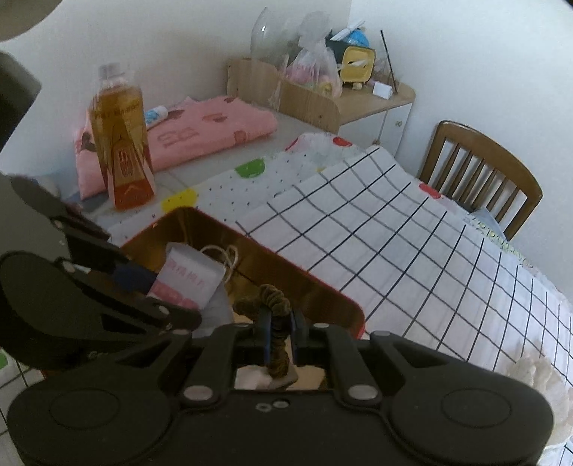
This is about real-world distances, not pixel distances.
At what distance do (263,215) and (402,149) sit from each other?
0.94 meters

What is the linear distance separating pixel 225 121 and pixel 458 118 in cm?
85.5

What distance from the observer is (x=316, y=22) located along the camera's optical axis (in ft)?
1.44

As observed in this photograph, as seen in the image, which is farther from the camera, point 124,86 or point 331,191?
point 331,191

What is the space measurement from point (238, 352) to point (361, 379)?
1.73 inches

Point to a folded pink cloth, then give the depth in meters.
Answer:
(198, 130), 0.445 meters

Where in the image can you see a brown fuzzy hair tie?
(275, 302)

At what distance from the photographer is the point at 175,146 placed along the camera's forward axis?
39.6cm

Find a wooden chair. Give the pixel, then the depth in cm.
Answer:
(486,171), 80.0 cm

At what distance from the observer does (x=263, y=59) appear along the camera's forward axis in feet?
1.84

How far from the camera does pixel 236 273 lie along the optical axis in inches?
9.71

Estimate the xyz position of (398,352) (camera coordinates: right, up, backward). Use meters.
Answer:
(0.035, -0.037, -0.076)

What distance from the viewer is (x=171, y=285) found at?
18.1 cm

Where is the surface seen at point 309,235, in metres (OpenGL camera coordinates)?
(0.026, -0.003, -0.316)

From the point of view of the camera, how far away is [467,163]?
0.84m

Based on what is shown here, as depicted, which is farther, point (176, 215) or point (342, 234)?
point (342, 234)

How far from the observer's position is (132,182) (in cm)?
29.3

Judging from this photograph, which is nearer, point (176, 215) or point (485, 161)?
point (176, 215)

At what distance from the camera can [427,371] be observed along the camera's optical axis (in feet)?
0.19

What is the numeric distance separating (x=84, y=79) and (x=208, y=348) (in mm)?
595
